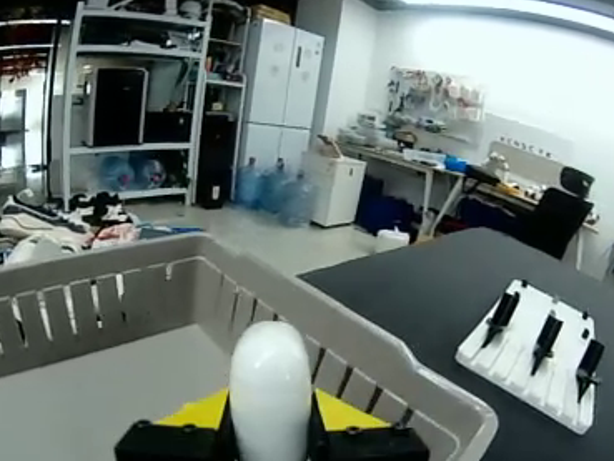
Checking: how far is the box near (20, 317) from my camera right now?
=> About 6.7in.
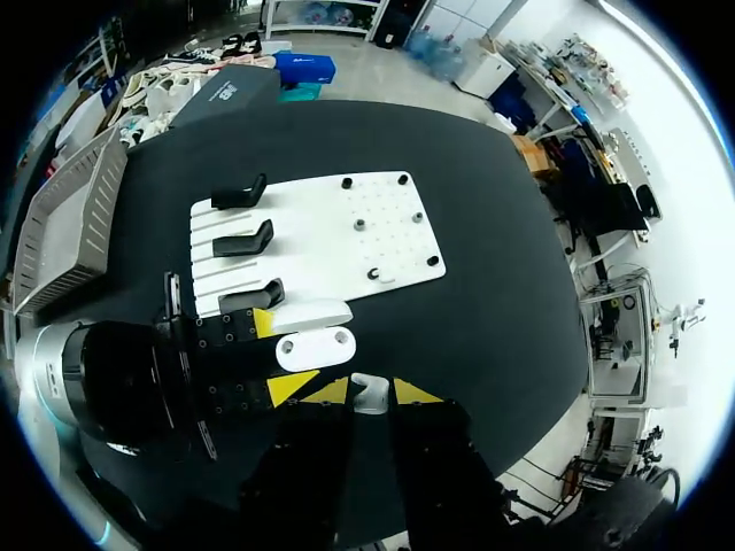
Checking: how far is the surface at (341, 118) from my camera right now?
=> About 12.7in.
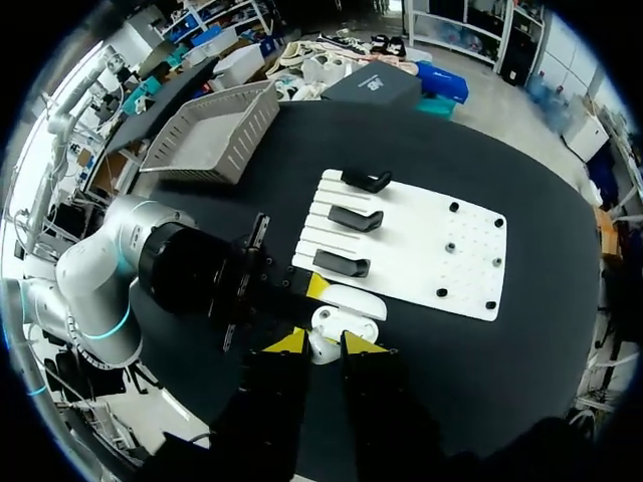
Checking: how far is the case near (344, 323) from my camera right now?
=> About 5.8in.
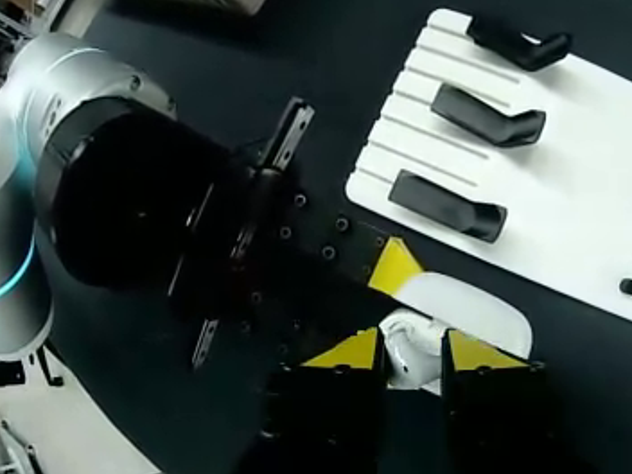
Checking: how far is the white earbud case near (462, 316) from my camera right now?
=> About 4.4in.
